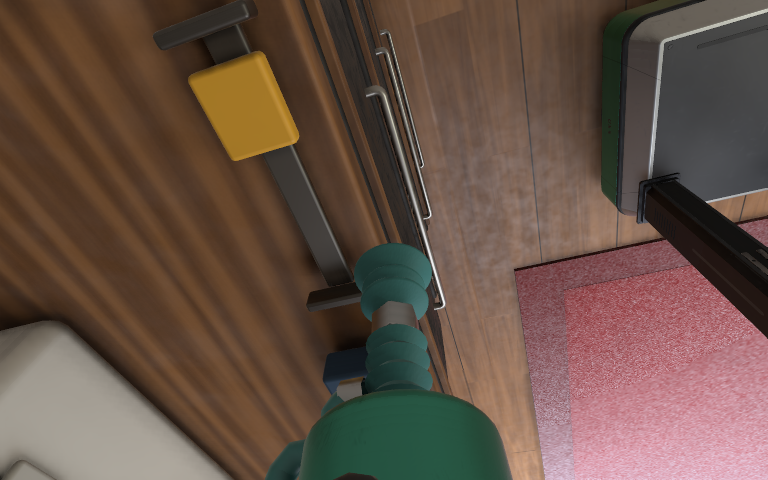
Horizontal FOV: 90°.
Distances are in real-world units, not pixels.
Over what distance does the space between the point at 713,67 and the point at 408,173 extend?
2.905 ft

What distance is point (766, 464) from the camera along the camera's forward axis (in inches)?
91.97

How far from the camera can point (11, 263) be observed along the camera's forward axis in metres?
0.363

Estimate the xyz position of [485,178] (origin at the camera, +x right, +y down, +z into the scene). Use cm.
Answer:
(35.2, -21.3, 134.1)

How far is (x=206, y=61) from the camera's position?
0.851ft

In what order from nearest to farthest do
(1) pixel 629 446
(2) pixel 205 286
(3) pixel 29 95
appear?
1. (3) pixel 29 95
2. (2) pixel 205 286
3. (1) pixel 629 446

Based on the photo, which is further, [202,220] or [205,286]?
[205,286]

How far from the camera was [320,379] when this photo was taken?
0.452 meters

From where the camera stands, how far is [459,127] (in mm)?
1242

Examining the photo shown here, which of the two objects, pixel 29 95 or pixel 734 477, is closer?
pixel 29 95

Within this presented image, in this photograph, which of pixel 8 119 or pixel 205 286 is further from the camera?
pixel 205 286

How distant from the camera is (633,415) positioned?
208.0cm

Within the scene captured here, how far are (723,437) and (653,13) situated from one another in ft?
8.021

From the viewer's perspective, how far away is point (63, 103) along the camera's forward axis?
0.910ft

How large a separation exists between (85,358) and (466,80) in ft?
3.667

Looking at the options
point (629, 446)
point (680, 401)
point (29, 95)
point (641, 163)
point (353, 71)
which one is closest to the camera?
point (29, 95)

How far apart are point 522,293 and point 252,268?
1.447 meters

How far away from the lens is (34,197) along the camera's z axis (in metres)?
0.322

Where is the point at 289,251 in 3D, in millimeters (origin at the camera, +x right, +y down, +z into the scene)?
(-85, 10, 347)

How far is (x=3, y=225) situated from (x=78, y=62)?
7.20 inches

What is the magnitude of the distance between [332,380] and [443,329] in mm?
1464

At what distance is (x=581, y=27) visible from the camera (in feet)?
3.530

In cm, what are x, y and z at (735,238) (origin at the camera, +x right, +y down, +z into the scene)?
(74.8, -0.3, 82.4)
